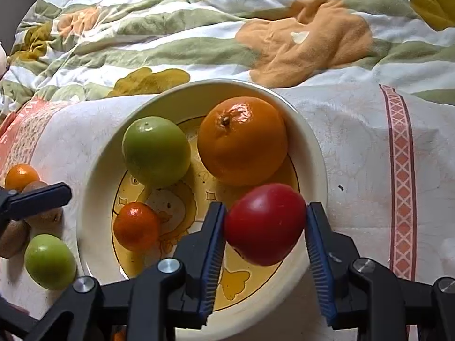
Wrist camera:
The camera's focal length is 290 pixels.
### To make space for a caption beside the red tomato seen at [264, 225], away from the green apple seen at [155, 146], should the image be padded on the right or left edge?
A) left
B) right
B) right

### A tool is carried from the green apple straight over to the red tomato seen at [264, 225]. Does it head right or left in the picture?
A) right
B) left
A) right

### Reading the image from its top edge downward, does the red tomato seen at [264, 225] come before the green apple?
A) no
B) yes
A) no

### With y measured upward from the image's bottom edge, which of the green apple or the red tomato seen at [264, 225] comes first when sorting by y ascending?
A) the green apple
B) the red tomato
B) the red tomato

